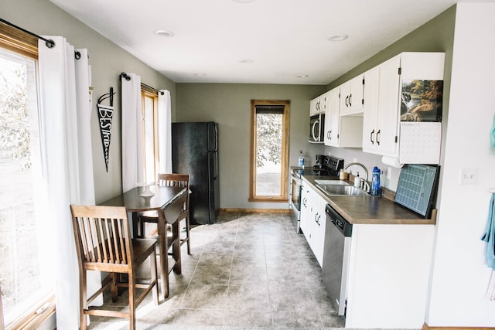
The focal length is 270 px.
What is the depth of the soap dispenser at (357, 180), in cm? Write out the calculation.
Endpoints: (358, 171), (357, 187)
Physical span: about 19.5 cm
Span in pixels = sqrt((358 - 357)^2 + (187 - 171)^2) = 16 px
Depth = focal length * physical span / span in pixels = 270 * 19.5 / 16 = 329.1 cm
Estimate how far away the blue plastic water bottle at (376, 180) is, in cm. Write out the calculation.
Endpoints: (375, 166), (375, 195)
Physical span: about 31.1 cm
Span in pixels = 195 - 166 = 29 px
Depth = focal length * physical span / span in pixels = 270 * 31.1 / 29 = 289.6 cm
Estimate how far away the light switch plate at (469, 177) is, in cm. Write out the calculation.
Endpoints: (459, 176), (477, 176)
Physical span: about 12.8 cm
Span in pixels = 477 - 459 = 18 px
Depth = focal length * physical span / span in pixels = 270 * 12.8 / 18 = 192.0 cm
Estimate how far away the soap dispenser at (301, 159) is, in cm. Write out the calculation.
Endpoints: (301, 150), (301, 166)
Physical span: about 31.0 cm
Span in pixels = 166 - 150 = 16 px
Depth = focal length * physical span / span in pixels = 270 * 31.0 / 16 = 523.1 cm
